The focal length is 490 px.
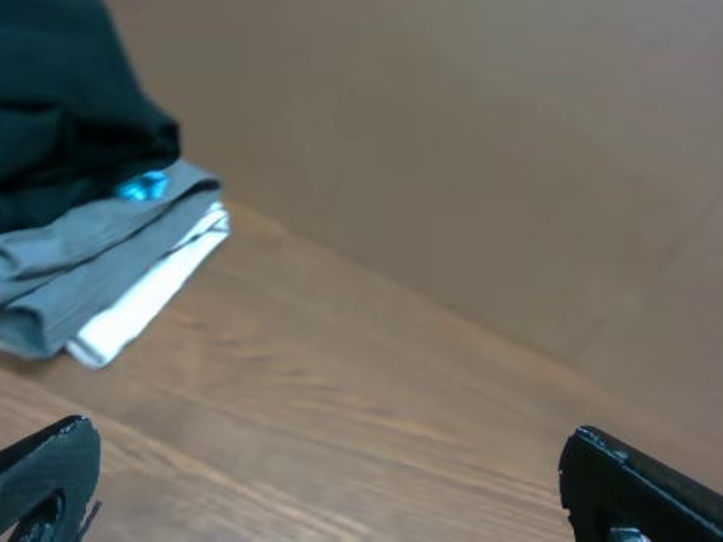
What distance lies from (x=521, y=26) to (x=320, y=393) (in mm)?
412

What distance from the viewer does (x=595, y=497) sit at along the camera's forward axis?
0.09m

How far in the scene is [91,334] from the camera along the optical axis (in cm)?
30.9

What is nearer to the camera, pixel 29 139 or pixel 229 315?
pixel 29 139

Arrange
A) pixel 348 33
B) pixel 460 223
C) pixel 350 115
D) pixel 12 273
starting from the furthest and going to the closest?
pixel 460 223
pixel 350 115
pixel 348 33
pixel 12 273

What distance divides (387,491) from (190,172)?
1.020 feet

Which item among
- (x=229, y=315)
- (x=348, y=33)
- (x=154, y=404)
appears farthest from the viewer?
(x=348, y=33)

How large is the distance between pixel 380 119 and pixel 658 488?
20.56 inches

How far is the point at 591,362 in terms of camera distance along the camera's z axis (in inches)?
27.01

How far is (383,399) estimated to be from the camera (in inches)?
17.00

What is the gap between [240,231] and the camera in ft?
1.83

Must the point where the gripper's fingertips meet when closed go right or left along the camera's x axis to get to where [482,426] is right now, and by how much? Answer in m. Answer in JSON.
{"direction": "right", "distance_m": 0.121}

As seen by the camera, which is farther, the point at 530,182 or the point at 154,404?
the point at 530,182

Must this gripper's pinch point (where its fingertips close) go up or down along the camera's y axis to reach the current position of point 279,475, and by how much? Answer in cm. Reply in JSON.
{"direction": "down", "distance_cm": 9.9}

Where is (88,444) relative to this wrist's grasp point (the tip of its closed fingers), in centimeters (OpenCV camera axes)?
(-4.6, -0.1, -0.6)

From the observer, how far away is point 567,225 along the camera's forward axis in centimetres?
59.8

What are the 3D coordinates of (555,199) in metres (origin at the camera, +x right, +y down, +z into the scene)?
(0.225, -0.084, 0.584)

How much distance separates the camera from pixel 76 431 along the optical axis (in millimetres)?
85

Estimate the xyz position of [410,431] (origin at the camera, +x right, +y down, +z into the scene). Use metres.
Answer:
(0.041, 0.135, 0.415)

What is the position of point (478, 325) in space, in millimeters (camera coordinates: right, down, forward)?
(155, 73, 663)

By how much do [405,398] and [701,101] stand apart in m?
0.44

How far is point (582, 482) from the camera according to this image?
0.09m

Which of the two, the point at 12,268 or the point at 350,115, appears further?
the point at 350,115

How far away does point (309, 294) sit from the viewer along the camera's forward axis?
51.9cm

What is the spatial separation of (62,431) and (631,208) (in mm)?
629

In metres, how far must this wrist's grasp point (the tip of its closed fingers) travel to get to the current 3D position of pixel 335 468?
0.27

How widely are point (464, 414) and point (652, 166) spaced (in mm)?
351
